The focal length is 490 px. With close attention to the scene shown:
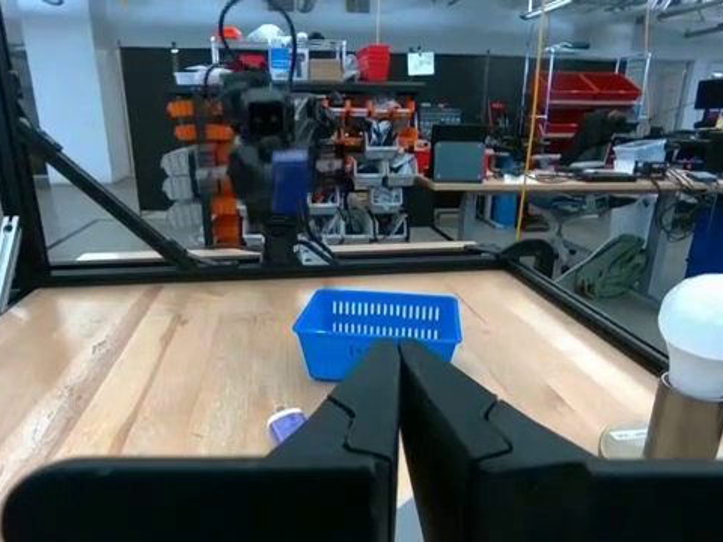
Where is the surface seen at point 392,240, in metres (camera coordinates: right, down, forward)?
(0.147, -0.149, 2.363)

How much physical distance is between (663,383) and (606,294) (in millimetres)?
2754

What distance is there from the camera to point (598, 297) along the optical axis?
279.1 cm

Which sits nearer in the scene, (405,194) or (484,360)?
(484,360)

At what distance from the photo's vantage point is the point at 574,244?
11.537ft

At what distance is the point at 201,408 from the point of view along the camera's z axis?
414 millimetres

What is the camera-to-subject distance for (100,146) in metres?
4.35

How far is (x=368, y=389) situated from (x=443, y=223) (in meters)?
3.69

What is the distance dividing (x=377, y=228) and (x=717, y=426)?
2.06 metres

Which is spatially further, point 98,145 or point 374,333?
point 98,145

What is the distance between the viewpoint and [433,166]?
224.6 cm

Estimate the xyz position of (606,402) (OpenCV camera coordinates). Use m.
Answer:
(0.214, 0.116, 0.431)

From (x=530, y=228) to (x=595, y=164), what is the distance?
2.943 feet

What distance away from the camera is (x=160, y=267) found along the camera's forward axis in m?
0.74

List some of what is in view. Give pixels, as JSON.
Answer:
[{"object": "basket", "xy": [381, 330]}]

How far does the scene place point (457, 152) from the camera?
223.1 centimetres

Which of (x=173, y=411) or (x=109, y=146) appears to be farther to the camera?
(x=109, y=146)

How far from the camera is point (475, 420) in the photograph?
67 mm
